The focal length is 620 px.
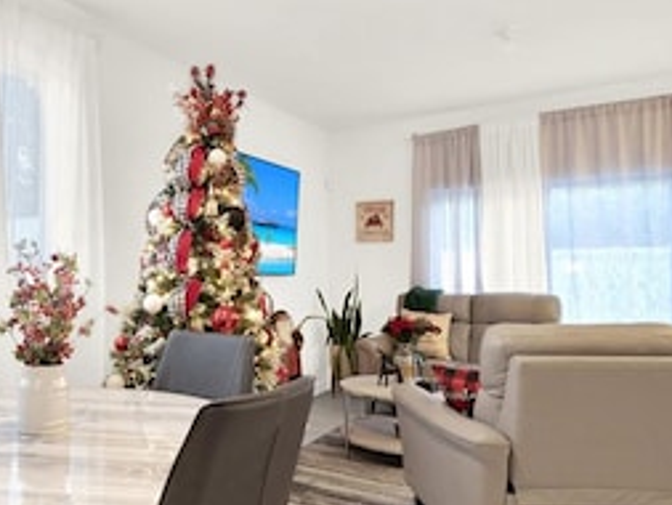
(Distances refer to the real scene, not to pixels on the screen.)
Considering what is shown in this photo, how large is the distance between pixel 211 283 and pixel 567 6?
2.47m

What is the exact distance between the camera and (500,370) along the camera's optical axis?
2.49 m

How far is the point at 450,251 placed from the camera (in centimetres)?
600

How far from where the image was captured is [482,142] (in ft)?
19.5

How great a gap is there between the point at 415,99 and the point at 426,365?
227 cm

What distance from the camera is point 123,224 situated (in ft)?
12.1

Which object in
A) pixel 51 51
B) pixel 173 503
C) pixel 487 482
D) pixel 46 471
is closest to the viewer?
pixel 173 503

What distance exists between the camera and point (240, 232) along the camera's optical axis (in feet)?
11.4

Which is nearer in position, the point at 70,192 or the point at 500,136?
the point at 70,192

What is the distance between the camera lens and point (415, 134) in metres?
6.22

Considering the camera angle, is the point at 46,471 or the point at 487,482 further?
the point at 487,482

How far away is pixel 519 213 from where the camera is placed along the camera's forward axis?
5.80m

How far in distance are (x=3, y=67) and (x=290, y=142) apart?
3.27 m

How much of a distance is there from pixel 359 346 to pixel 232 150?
2.20 metres

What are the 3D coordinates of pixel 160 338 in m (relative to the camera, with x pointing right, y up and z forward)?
(-0.98, -0.47, 3.22)

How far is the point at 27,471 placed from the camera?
1.29 m

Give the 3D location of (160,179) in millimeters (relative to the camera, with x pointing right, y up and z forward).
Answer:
(-1229, 501, 4044)

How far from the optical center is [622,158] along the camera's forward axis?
555 cm

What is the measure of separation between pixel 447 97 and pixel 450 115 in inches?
21.2

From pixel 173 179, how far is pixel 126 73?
876mm

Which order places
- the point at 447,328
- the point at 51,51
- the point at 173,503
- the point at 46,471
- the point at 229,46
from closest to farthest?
the point at 173,503, the point at 46,471, the point at 51,51, the point at 229,46, the point at 447,328

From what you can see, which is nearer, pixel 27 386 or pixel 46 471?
pixel 46 471

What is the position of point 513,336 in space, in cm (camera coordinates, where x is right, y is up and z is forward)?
(57, -30, 244)
